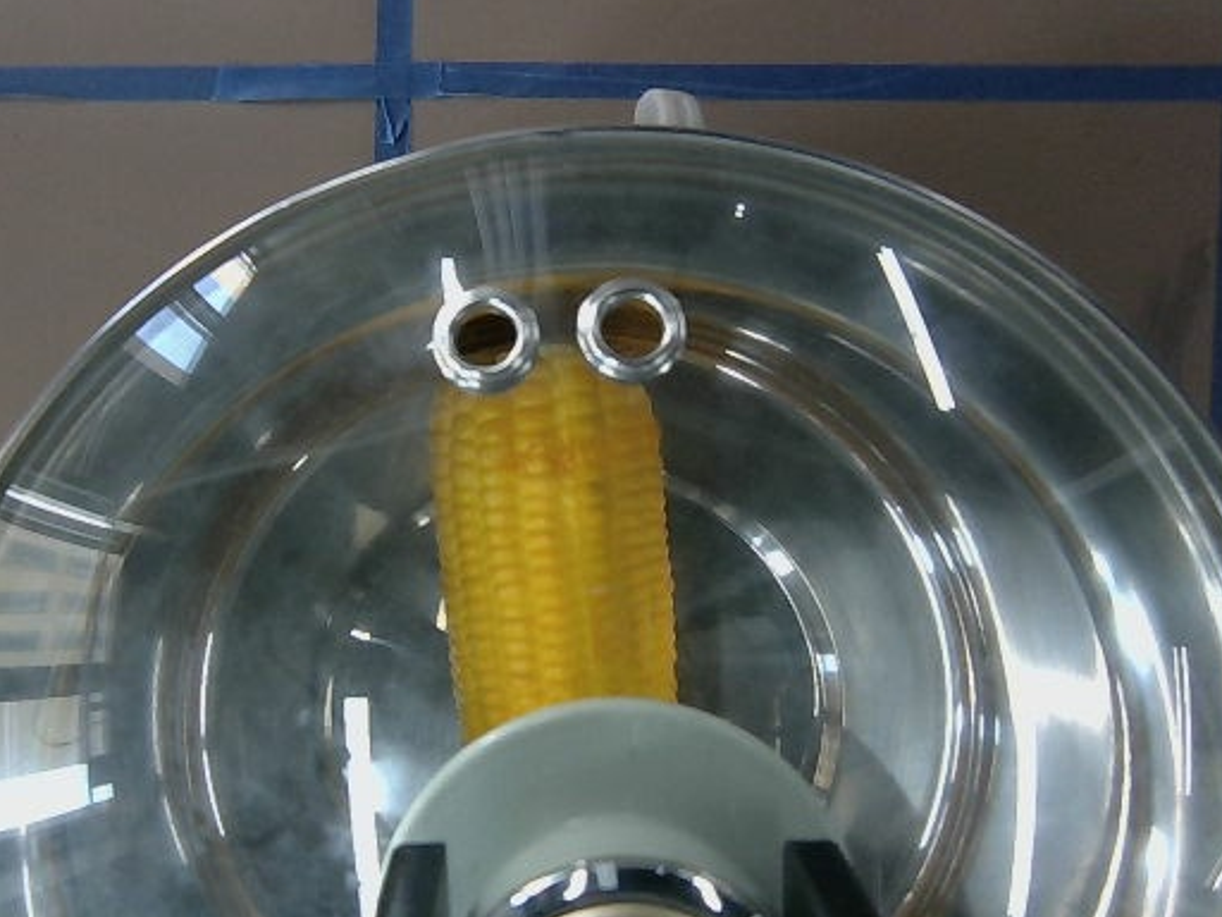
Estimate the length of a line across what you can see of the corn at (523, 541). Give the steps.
Actual span ≈ 4.8 cm
Edge pixels: (441, 550), (664, 526)
Span in pixels = √((664 − 441)² + (550 − 526)²) = 224 px
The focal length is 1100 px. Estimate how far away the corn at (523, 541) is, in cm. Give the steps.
Distance from the camera = focal length × actual span ÷ span in pixels = 1100 × 4.8 ÷ 224 = 23.6 cm
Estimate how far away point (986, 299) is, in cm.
19.0
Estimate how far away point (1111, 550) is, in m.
0.202
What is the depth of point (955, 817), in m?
0.251
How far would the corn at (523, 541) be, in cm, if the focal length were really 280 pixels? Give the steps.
Distance from the camera = focal length × actual span ÷ span in pixels = 280 × 4.8 ÷ 224 = 6.0 cm
